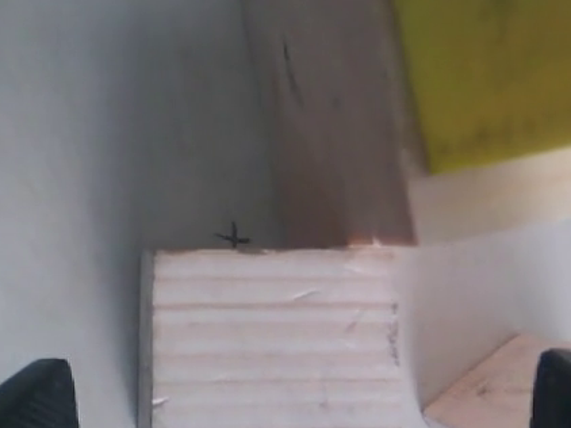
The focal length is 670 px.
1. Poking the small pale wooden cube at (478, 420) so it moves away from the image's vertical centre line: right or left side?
left
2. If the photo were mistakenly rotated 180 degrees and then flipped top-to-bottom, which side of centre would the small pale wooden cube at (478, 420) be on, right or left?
left
